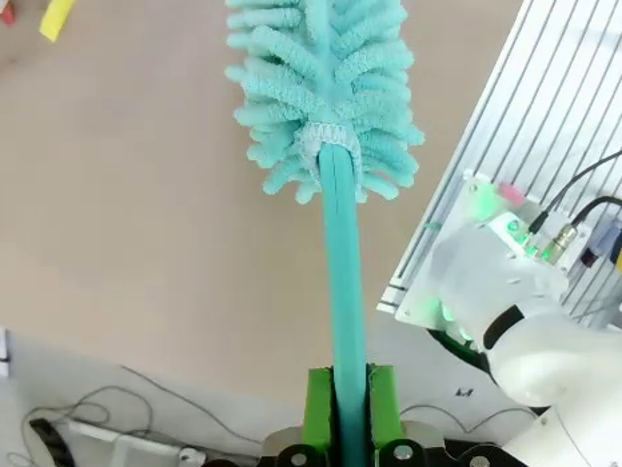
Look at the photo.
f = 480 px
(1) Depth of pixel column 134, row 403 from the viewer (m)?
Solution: 1.718 m
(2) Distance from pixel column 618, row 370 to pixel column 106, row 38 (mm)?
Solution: 529 mm
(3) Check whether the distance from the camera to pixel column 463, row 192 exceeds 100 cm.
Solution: nope
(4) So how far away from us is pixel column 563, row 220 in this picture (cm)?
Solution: 62.7 cm
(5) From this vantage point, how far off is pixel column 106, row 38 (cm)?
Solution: 37.7 cm
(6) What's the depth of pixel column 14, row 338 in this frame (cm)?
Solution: 155.9 cm
